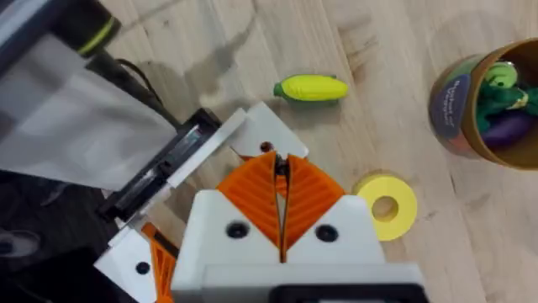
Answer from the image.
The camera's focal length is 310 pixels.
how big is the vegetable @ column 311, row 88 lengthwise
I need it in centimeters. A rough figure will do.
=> around 9 cm
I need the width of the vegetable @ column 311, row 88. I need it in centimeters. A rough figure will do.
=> around 3 cm
